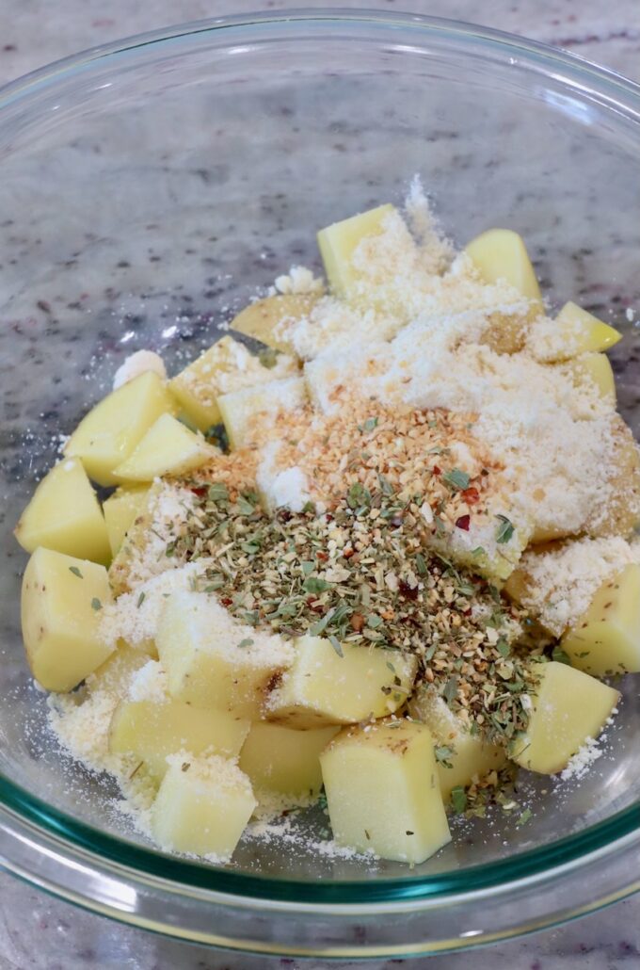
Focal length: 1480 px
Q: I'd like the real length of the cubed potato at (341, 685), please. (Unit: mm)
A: 33mm
